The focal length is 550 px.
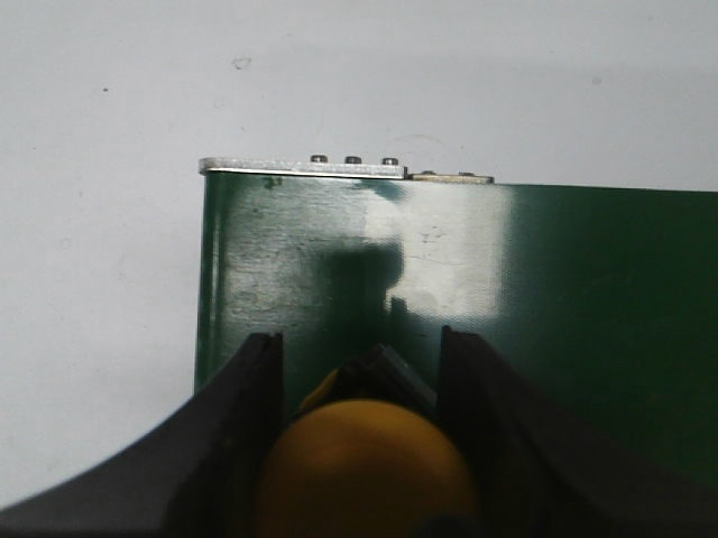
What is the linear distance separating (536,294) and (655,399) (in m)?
0.06

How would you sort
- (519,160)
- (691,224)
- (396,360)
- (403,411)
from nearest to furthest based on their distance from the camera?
(403,411) → (396,360) → (691,224) → (519,160)

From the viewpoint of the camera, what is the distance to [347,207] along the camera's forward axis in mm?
210

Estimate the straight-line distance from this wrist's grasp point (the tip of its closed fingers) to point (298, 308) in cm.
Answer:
9.5

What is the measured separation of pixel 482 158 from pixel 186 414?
0.750 feet

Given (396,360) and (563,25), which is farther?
(563,25)

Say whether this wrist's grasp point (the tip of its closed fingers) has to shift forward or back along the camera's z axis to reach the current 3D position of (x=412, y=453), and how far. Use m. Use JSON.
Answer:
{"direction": "back", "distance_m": 0.024}

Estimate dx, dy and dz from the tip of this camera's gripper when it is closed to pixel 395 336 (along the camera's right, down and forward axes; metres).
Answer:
(0.014, 0.001, 0.091)

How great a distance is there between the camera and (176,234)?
0.28 m

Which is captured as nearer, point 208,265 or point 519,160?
point 208,265

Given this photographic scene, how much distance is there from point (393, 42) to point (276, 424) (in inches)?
8.97

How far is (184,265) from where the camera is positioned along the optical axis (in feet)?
0.91

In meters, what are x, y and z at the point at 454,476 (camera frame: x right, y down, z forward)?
(0.016, 0.038, 0.092)

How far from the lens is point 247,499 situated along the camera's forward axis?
88 mm

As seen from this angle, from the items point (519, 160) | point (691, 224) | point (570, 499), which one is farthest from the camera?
point (519, 160)

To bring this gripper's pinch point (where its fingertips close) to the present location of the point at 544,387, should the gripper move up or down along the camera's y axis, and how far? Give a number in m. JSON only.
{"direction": "down", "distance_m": 0.019}

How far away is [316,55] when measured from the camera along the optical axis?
284 mm

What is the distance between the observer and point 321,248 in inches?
8.24

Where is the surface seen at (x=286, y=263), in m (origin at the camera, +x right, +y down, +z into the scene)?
(-0.028, 0.007, 0.209)

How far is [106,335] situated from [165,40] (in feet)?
0.50

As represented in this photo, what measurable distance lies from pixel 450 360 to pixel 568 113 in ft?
0.69

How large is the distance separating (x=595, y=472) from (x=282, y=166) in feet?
0.55

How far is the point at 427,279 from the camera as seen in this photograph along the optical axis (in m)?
0.21

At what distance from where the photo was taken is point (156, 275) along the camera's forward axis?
0.28m

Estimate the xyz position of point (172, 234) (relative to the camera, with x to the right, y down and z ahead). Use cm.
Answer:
(-9.4, -0.6, 27.8)

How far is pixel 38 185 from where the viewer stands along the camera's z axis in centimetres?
27.9

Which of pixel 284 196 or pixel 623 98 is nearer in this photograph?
pixel 284 196
